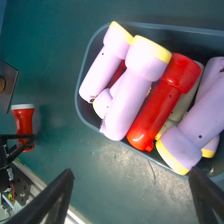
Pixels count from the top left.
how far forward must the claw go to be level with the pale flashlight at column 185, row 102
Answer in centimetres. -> Approx. 10.0 centimetres.
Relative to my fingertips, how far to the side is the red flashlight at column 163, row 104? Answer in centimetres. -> 4.0 centimetres right.
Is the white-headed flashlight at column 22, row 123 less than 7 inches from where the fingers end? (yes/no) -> No.
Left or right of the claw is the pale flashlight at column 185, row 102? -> Right.
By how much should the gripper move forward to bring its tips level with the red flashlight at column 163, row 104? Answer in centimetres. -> Approx. 7.9 centimetres.
